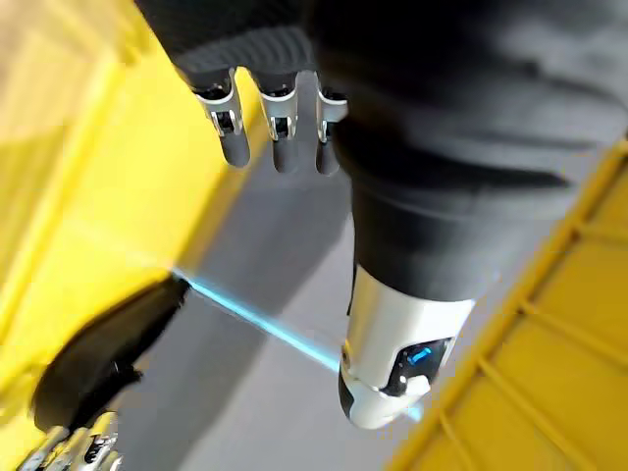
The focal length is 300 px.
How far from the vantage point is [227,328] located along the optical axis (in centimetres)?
90.7

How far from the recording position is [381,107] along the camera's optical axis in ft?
0.200

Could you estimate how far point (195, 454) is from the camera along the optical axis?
0.956 meters

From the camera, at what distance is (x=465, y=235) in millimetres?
69

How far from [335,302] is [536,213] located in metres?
0.883

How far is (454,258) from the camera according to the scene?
74mm

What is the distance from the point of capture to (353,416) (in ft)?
0.488

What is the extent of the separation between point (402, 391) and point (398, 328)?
38mm

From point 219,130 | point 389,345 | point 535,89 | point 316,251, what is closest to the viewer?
point 535,89

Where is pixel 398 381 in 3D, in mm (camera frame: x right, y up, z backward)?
(29, -52, -113)

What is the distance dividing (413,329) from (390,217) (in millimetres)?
41

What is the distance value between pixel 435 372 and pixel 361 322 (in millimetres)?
35

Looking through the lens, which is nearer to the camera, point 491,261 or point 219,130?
point 491,261

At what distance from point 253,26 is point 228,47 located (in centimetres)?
1.3

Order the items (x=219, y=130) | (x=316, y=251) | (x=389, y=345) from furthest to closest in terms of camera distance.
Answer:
1. (x=316, y=251)
2. (x=219, y=130)
3. (x=389, y=345)

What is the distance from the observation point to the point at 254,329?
915mm

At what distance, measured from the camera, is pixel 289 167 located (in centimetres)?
20.0

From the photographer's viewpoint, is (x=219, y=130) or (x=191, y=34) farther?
(x=219, y=130)

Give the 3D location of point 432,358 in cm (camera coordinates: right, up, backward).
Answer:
(3.8, -4.0, -10.3)

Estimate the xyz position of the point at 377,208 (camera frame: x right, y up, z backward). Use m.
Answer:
(0.014, 0.009, -0.074)

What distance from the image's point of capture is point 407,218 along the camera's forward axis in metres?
0.071

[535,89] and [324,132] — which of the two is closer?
[535,89]

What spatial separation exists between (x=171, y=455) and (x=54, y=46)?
1.156m
